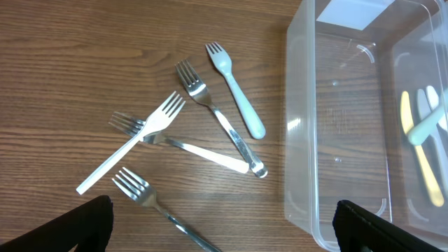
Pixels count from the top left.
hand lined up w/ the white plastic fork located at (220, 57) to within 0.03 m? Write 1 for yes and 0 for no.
1
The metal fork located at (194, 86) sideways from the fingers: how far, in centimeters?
left: 4.1
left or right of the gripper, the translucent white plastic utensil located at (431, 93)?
right
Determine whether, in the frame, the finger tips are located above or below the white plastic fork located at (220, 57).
below
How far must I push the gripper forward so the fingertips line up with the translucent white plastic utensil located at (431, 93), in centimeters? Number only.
22.7
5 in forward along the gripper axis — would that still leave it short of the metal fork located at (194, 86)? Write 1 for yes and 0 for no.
1
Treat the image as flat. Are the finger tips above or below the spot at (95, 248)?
above
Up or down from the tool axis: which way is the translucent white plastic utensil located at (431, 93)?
down
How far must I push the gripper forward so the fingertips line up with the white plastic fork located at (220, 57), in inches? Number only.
10.5
